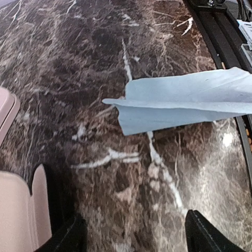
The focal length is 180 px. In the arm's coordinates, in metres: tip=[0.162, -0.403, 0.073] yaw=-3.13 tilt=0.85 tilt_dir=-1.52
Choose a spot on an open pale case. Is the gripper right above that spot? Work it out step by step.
Open pale case: pixel (0, 210)
Going straight down, the gripper lands at: (139, 215)
Gap right in the image ~ -0.129 m
Gap up in the image ~ -0.008 m (measured parallel to the ground, though from here the point appears above the landing spot)
Image right, in the arm's axes = (cos(yaw), sin(yaw)) = (cos(-3.13), sin(-3.13)) = (-1.000, -0.012)
Image up, in the arm's axes = (-sin(yaw), cos(yaw)) = (0.012, -1.000)
Move = gap right * image right + gap up * image up = -0.129 * (-1.000, -0.012) + (-0.008) * (0.012, -1.000) = (0.129, 0.010) m
Target = tip + move = (0.162, -0.403) + (0.129, 0.010) = (0.291, -0.393) m
Length of the move = sqrt(0.129**2 + 0.010**2) = 0.129 m
Lined up (within 0.02 m)? 0.129 >= 0.02, so no
